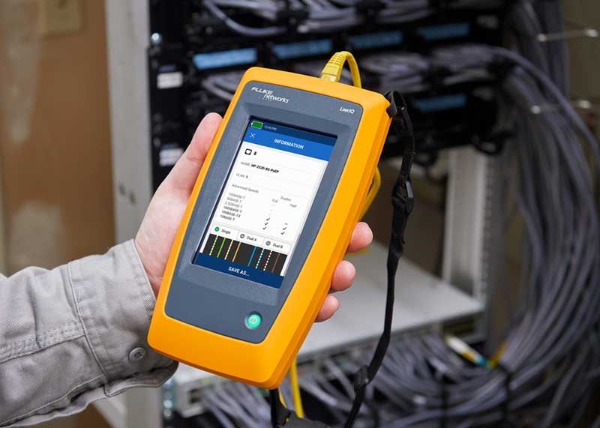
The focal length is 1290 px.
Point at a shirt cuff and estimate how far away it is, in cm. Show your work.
Pixel: (118, 318)
Edge pixels: (102, 255), (138, 385)
Apparent size = √((138 - 102)² + (385 - 255)²) = 135 px
Physical size ≈ 8.6 cm
Depth = focal length × physical size / apparent size = 1290 × 8.6 / 135 = 82.2 cm
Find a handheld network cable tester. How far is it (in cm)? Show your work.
Pixel: (268, 223)
Edge pixels: (205, 369), (344, 52)
Apparent size = √((344 - 205)² + (369 - 52)²) = 346 px
Physical size ≈ 21.4 cm
Depth = focal length × physical size / apparent size = 1290 × 21.4 / 346 = 79.8 cm
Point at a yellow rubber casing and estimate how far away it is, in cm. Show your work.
Pixel: (314, 267)
Edge pixels: (217, 373), (364, 90)
Apparent size = √((364 - 217)² + (373 - 90)²) = 319 px
Physical size ≈ 19.3 cm
Depth = focal length × physical size / apparent size = 1290 × 19.3 / 319 = 78.0 cm
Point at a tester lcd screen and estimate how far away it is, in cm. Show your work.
Pixel: (265, 202)
Edge pixels: (232, 273), (298, 130)
Apparent size = √((298 - 232)² + (273 - 130)²) = 157 px
Physical size ≈ 9.9 cm
Depth = focal length × physical size / apparent size = 1290 × 9.9 / 157 = 81.3 cm
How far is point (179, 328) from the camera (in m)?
0.78
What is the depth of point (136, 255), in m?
0.82
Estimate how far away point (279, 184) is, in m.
0.81
